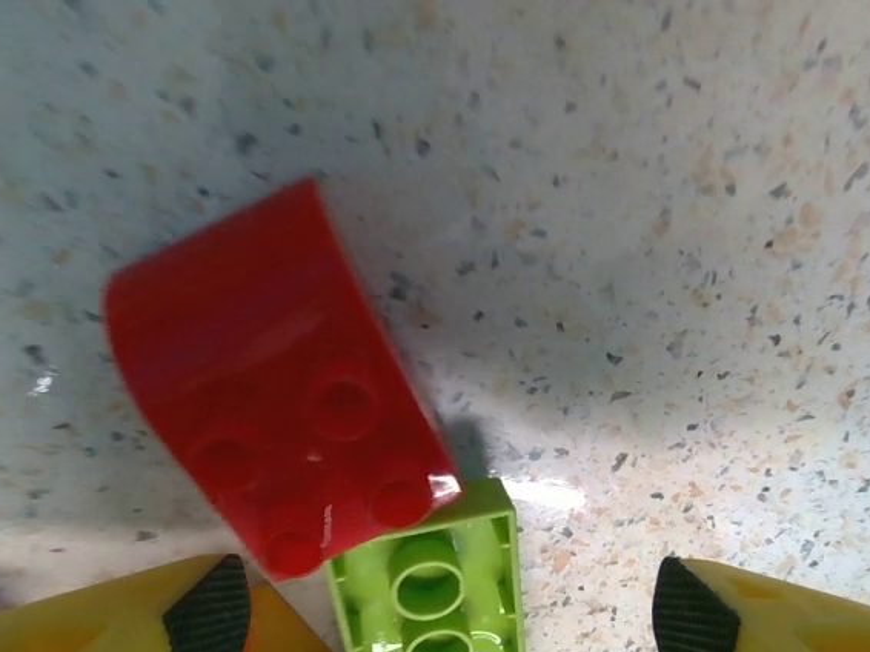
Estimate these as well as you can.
Q1. Suppose the upside-down green brick at (435, 632) and the red brick at (266, 431) switched positions. On which side of the red brick at (266, 431) would the upside-down green brick at (435, 632) then be, left or right?
a) right
b) left
A1. b

Q2. To drag a cursor across this photo from the red brick at (266, 431) to the upside-down green brick at (435, 632), which way would you move the mouse, right or left?
a) right
b) left
A2. a

